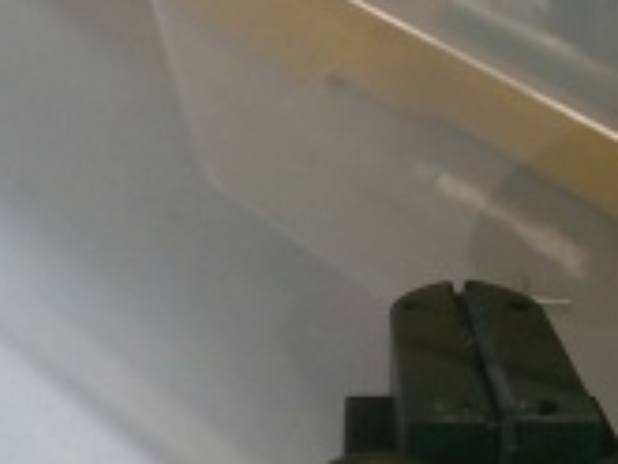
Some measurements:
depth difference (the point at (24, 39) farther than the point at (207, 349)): 5.5cm
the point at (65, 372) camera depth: 15.6cm
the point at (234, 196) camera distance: 17.8cm
